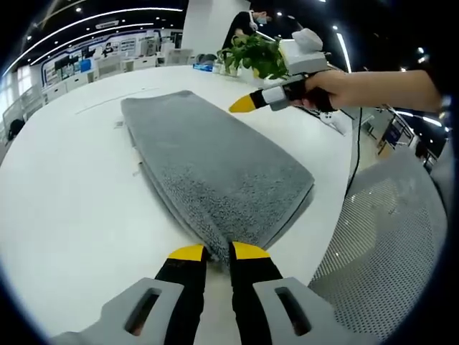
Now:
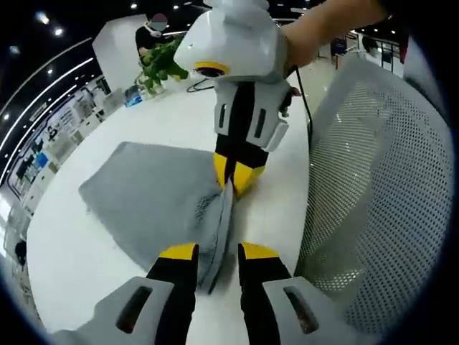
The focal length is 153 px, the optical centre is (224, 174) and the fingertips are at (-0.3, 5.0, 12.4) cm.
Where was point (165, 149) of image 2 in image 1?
[233, 120]
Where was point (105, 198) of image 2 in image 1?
[147, 123]
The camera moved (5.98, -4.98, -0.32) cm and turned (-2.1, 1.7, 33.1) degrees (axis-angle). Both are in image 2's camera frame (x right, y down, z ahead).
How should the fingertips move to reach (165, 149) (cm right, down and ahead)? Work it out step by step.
Same point in image 1: (233, 120)
Lens distortion: too large to triangulate
Estimated depth ≈ 26.7 cm
Right of the camera ≈ -11.1 cm
Down from the camera ≈ -4.8 cm
Offset = (right, down, depth) − fingertips = (-11.1, -4.8, 26.7) − (-0.3, 5.0, 12.4) = (-10.8, -9.8, 14.3) cm
Between the fingers? no
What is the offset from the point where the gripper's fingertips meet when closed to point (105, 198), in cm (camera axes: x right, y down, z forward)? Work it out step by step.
Same point in image 1: (147, 123)
Lens distortion: too large to triangulate
Estimated depth ≈ 21.1 cm
Right of the camera ≈ -21.5 cm
Down from the camera ≈ 4.3 cm
Offset = (right, down, depth) − fingertips = (-21.5, 4.3, 21.1) − (-0.3, 5.0, 12.4) = (-21.2, -0.7, 8.7) cm
Between the fingers? no
